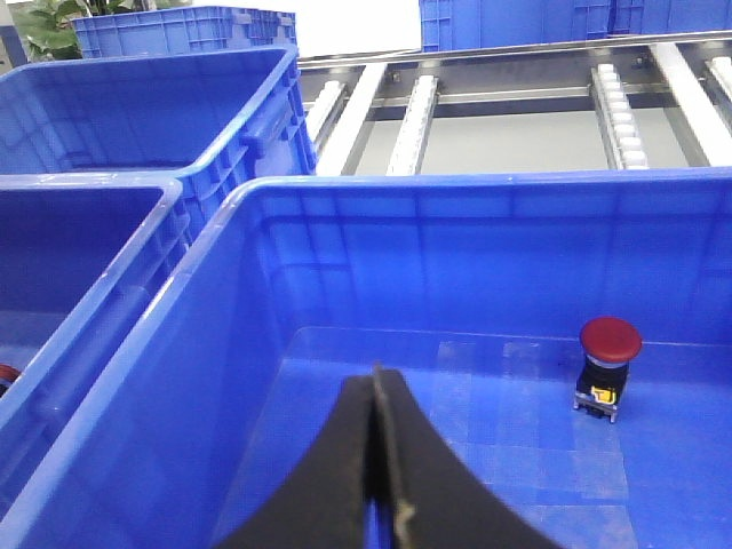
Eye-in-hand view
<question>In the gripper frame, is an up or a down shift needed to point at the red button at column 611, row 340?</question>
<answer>down</answer>
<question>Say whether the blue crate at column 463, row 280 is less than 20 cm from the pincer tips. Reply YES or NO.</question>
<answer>NO</answer>
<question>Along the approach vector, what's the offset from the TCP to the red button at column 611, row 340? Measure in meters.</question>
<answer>approx. 0.248 m</answer>
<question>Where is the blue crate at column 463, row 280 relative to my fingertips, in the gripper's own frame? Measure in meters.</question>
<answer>right 0.078 m, down 0.108 m, forward 0.334 m</answer>
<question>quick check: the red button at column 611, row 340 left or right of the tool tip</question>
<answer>right</answer>
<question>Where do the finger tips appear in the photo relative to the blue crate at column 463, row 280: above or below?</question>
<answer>below</answer>
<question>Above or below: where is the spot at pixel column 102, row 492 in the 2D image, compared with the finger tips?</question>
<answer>below</answer>
